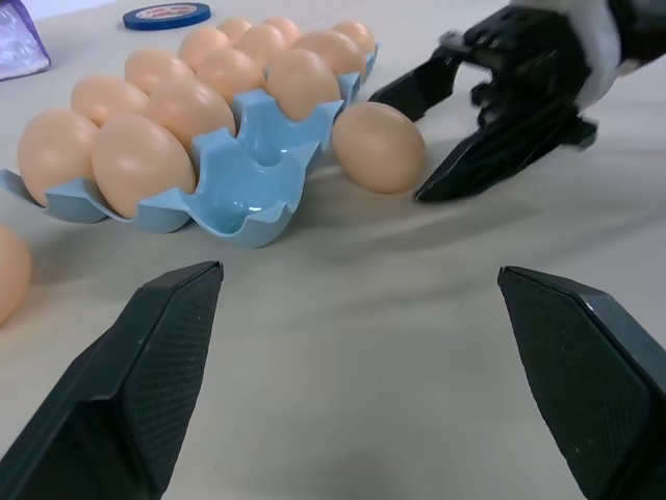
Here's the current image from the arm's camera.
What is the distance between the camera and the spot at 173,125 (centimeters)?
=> It's 19.1 centimeters away.
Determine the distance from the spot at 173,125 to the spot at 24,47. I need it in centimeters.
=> My estimate is 34.6 centimeters.
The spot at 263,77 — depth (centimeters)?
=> That's 24.3 centimeters.
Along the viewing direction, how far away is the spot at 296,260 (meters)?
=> 0.181 meters, roughly.
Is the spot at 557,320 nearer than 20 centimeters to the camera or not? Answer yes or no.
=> Yes
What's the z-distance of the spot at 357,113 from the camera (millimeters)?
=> Estimated at 204 millimeters.
